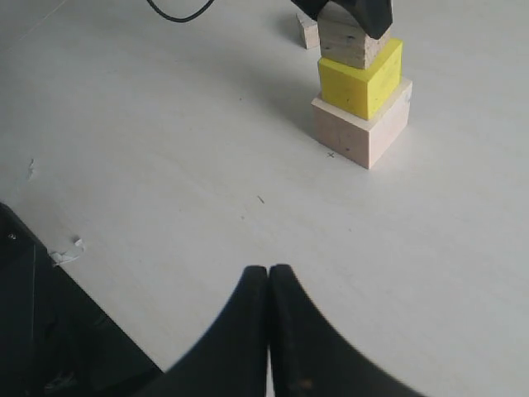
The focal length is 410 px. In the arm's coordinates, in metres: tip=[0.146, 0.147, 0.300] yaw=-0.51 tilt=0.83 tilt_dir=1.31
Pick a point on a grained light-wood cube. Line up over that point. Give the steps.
Grained light-wood cube: at (359, 140)
Going straight down, the gripper lands at: (340, 356)
Offset right in the image ≈ 0.038 m
Offset up in the image ≈ 0.221 m
Image right, in the arm's axes = (cos(yaw), sin(yaw)) = (cos(-0.51), sin(-0.51)) = (0.873, -0.488)
Image up, in the arm's axes = (-sin(yaw), cos(yaw)) = (0.488, 0.873)
Move = offset right · image right + offset up · image up = 0.038 · (0.873, -0.488) + 0.221 · (0.488, 0.873) = (0.141, 0.174) m
Target = tip + move = (0.146, 0.147) + (0.141, 0.174) = (0.287, 0.321) m
Length of the move = √(0.141² + 0.174²) = 0.224 m
Already lined up (within 0.02 m)? 0.224 ≥ 0.02, so no
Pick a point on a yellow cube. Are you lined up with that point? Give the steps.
Yellow cube: at (359, 91)
Going straight down, the gripper lands at: (340, 356)
Offset right in the image ≈ 0.041 m
Offset up in the image ≈ 0.237 m
Image right, in the arm's axes = (cos(yaw), sin(yaw)) = (cos(-0.51), sin(-0.51)) = (0.873, -0.488)
Image up, in the arm's axes = (-sin(yaw), cos(yaw)) = (0.488, 0.873)
Move = offset right · image right + offset up · image up = 0.041 · (0.873, -0.488) + 0.237 · (0.488, 0.873) = (0.151, 0.187) m
Target = tip + move = (0.146, 0.147) + (0.151, 0.187) = (0.297, 0.334) m
Length of the move = √(0.151² + 0.187²) = 0.240 m
Lined up (within 0.02 m)? 0.240 ≥ 0.02, so no
